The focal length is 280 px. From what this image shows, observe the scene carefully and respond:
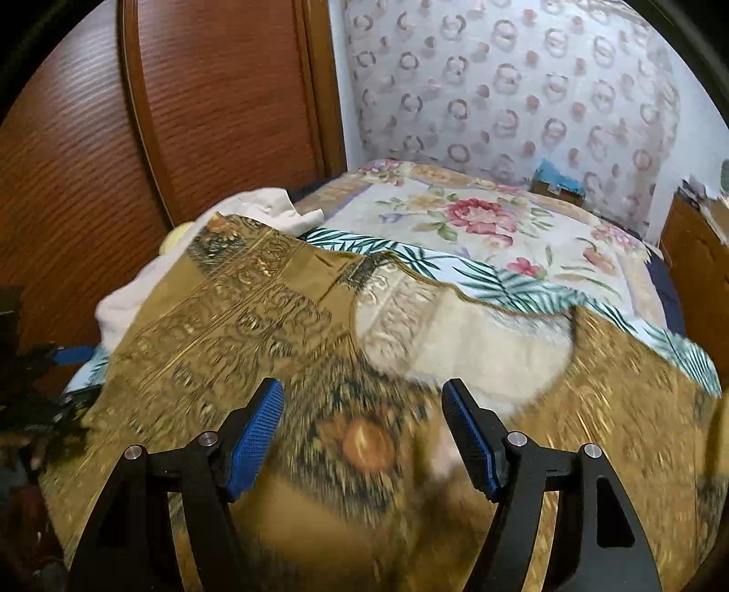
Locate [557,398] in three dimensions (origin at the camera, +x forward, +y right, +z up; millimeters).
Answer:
(186, 157, -72)

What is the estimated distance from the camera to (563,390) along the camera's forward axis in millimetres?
189

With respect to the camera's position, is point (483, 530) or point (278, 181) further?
point (278, 181)

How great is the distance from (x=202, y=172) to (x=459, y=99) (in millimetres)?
1438

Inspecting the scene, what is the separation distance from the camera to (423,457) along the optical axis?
17.5cm

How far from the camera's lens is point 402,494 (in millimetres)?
158

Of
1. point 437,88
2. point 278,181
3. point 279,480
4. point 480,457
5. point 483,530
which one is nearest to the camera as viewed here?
point 480,457

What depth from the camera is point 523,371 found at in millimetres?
211

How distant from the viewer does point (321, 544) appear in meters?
0.14

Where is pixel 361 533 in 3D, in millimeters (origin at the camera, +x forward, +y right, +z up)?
(141, -3, -143)

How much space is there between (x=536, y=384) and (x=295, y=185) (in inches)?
45.59

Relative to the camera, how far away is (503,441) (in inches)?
2.71

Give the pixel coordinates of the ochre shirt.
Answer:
(218, 328)

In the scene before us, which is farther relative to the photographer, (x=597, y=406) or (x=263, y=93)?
(x=263, y=93)

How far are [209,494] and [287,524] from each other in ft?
0.48

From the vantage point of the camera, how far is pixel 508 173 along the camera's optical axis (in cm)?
140.2

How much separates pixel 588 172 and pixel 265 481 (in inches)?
74.06

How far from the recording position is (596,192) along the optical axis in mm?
1134
